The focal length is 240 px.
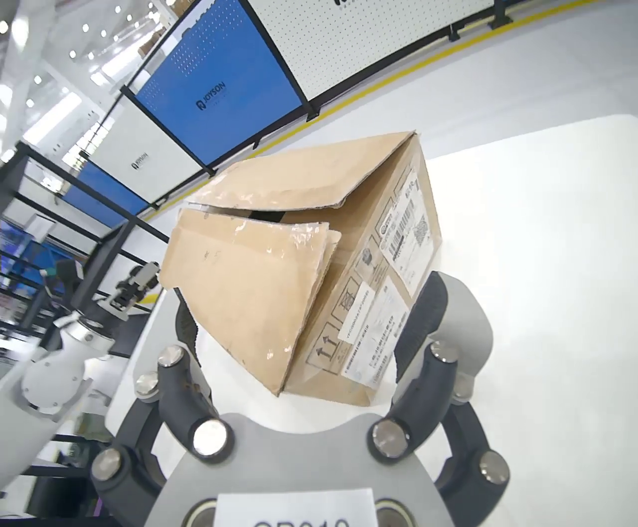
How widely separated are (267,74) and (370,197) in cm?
232.3

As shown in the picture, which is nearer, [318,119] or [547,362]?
[547,362]

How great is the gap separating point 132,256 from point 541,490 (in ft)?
4.667

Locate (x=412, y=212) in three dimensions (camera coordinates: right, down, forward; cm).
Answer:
(10.3, -5.5, 23.2)

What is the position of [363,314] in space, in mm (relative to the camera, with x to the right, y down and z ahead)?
(47, 40, 210)

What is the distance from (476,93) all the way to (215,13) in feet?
6.011

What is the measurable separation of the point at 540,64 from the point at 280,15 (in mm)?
1677

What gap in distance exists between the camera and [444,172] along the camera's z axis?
1.188 ft

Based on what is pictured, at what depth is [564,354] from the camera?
0.664 ft

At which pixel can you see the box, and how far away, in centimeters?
[348, 270], 17.9 centimeters

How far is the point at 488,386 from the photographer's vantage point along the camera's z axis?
0.740 feet

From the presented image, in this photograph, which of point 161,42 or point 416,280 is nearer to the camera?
point 416,280

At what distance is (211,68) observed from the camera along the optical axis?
1.838 m

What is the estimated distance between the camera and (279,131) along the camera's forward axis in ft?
7.860

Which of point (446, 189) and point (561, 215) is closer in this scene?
point (561, 215)

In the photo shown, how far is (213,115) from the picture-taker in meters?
2.165

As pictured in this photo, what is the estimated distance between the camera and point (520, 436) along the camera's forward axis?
0.645ft

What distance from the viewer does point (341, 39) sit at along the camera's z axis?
5.461ft
